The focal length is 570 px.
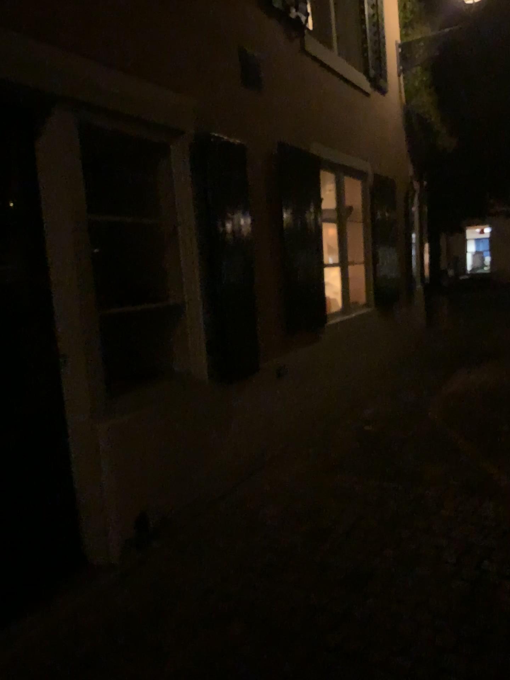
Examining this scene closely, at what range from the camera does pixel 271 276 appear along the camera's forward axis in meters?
4.30

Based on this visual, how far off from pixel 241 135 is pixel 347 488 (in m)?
2.47

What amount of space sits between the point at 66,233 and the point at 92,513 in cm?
137

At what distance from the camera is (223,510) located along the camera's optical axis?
3.40m

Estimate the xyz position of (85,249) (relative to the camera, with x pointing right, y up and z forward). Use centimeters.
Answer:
(-82, 40, 278)

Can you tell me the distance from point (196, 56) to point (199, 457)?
2.43 metres

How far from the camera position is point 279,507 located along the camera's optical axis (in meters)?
3.39

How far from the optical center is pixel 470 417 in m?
4.72

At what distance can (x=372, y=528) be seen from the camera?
309 centimetres

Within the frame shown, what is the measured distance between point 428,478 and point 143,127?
2.73 meters

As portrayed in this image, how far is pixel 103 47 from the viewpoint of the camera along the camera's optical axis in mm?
2785

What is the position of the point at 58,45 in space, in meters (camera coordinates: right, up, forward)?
(-0.87, 1.28, 2.55)

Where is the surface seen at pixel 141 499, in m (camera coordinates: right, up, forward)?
(-0.58, -0.86, 2.95)

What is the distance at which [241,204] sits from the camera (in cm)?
363

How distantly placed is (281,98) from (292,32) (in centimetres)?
77

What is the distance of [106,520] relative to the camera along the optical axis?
2.85 meters

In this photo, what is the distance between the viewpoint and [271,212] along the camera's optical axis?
4.31m

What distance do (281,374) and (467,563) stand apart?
6.63ft
